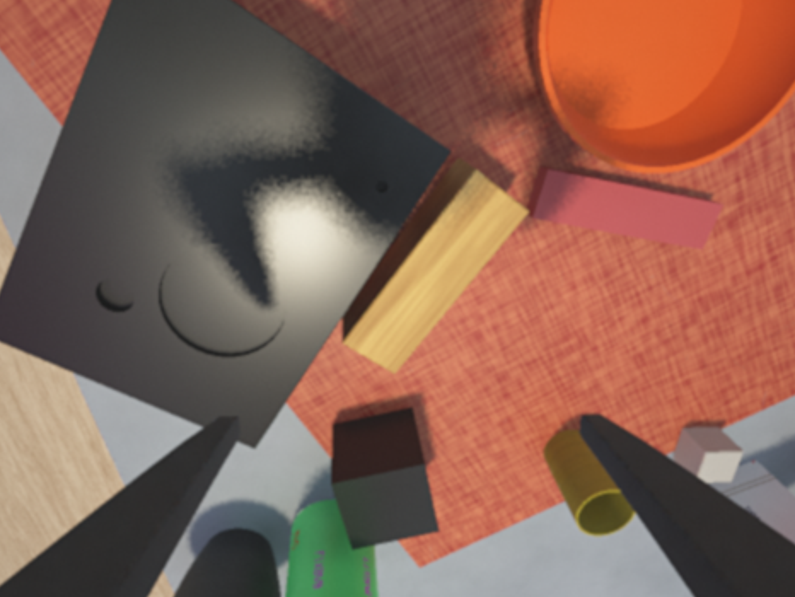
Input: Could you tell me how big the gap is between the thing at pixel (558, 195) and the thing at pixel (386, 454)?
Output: 12.9 cm
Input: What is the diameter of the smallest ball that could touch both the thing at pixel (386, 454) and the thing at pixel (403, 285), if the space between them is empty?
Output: 4.7 cm
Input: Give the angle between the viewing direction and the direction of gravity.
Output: 24°
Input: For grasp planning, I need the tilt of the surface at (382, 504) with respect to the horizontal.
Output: 0°
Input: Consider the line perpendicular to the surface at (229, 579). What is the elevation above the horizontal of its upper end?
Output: 7°
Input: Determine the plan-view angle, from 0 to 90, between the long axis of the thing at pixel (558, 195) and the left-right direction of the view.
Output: 12°
